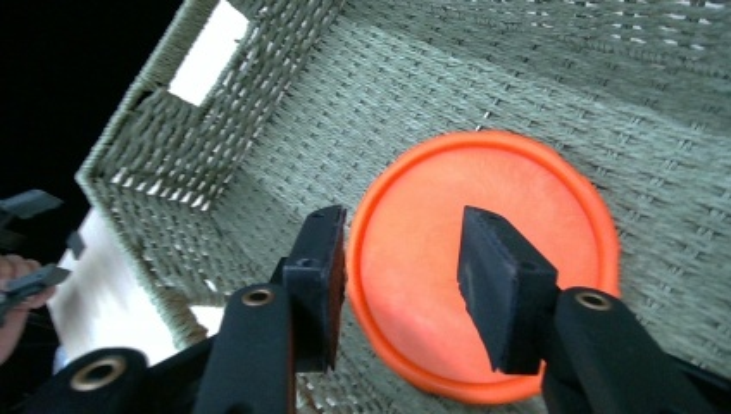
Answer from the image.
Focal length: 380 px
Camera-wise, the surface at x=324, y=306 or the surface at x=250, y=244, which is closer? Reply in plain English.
Of the surface at x=324, y=306 and the surface at x=250, y=244, the lower depth value goes to the surface at x=324, y=306.

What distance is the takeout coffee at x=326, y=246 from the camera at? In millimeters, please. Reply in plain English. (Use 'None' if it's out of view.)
None

